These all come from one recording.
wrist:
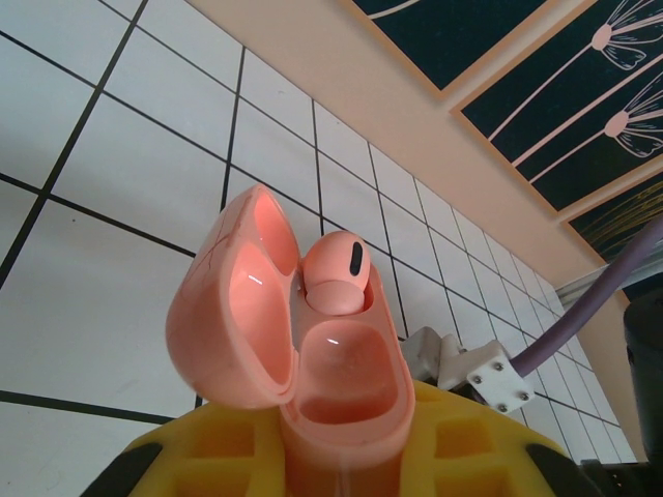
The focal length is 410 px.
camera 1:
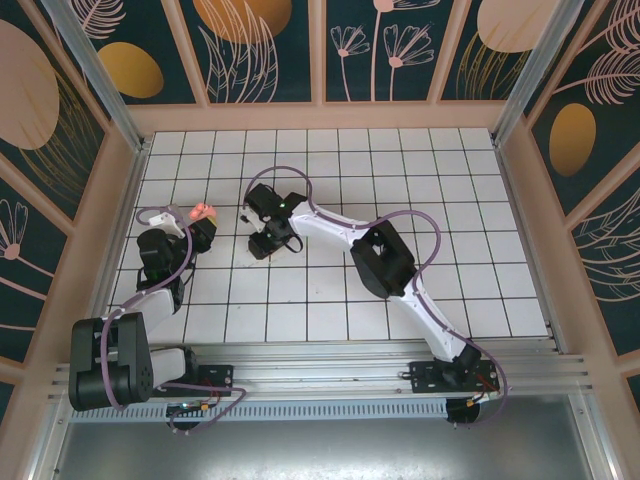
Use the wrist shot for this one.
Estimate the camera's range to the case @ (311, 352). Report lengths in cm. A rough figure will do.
7 centimetres
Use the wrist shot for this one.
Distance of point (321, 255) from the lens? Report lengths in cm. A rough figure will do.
9 centimetres
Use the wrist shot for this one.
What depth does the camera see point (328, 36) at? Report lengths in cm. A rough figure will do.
45 centimetres
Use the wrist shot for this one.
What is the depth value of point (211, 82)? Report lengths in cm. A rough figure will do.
37 centimetres
